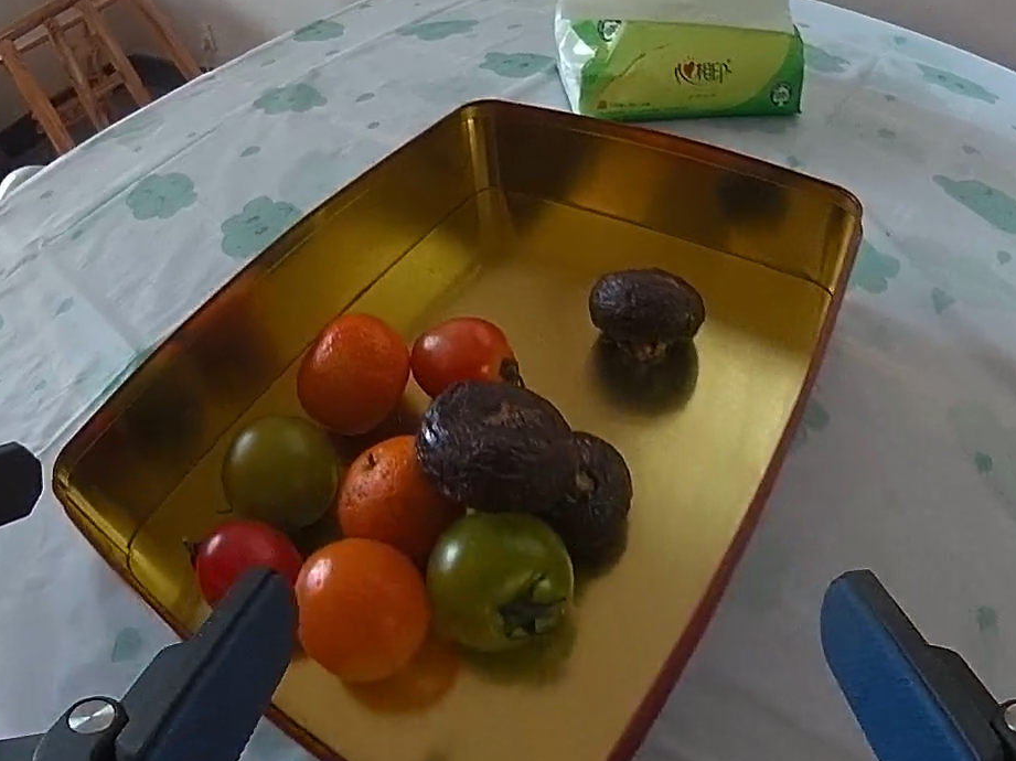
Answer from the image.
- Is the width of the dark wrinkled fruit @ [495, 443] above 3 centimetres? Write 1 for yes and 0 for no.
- 1
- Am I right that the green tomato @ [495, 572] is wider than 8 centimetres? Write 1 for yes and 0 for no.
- 0
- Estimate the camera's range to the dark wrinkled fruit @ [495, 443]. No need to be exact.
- Maybe 17 centimetres.
